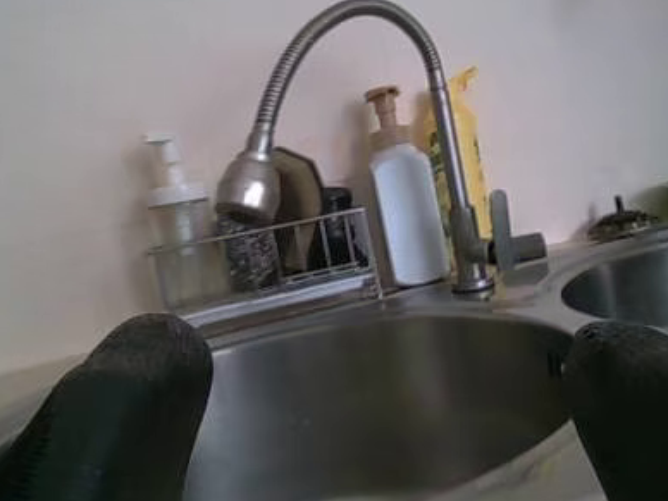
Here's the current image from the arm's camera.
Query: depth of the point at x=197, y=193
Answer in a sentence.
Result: I'd estimate 25.3 inches.
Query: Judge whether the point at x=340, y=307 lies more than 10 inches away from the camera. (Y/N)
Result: Y
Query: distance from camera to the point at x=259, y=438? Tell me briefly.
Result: About 23.1 inches from the camera.
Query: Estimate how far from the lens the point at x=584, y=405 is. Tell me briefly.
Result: Depth: 3.8 inches.
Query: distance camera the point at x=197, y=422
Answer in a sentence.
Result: It's roughly 4.1 inches from the lens.
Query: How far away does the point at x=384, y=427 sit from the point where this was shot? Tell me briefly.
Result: 23.4 inches.
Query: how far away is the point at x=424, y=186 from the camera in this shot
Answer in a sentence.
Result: Its depth is about 26.2 inches.
